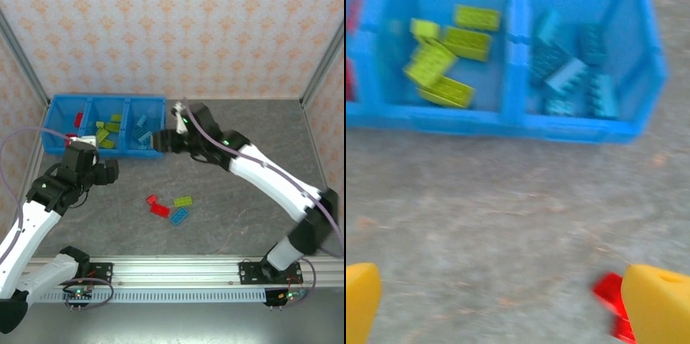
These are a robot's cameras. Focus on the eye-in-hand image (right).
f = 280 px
(1) how do i move the hand so it points straight at the red brick at pixel (609, 297), left/right and up/down
A) 11 cm to the left, 17 cm down
B) 11 cm to the right, 17 cm down
C) 11 cm to the left, 17 cm up
D) 11 cm to the right, 17 cm up
Solution: B) 11 cm to the right, 17 cm down
(2) In the direction the fingers point, how far is the red brick at pixel (609, 297) ahead of the jaws?
A) 14 cm
B) 6 cm
Solution: A) 14 cm
